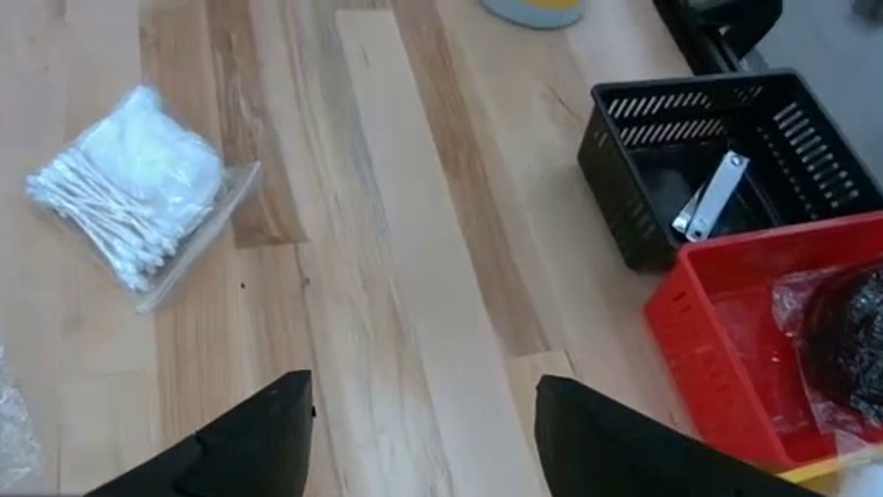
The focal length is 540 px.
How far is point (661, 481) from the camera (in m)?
0.066
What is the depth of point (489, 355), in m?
0.290
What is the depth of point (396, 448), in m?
0.262
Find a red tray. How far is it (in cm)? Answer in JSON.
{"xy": [727, 347], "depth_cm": 24.9}
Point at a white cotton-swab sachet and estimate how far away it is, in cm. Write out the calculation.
Location: (139, 184)
Opposite edges: (92, 126), (206, 246)
Apparent size = √((206 − 92)² + (246 − 126)²) = 166 px
Actual size ≈ 8.6 cm
Distance from the camera = focal length × actual size / apparent size = 540 × 8.6 / 166 = 28.0 cm
